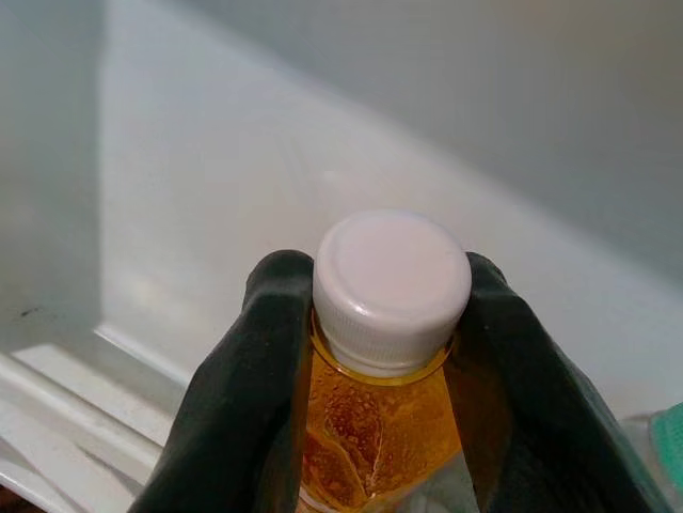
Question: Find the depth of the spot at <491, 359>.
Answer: About 2.5 inches

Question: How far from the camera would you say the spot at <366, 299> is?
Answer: About 2.8 inches

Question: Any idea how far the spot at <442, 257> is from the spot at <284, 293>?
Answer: About 1.1 inches

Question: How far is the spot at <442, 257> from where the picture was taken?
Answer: About 3.1 inches

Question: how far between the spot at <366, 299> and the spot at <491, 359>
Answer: About 0.8 inches

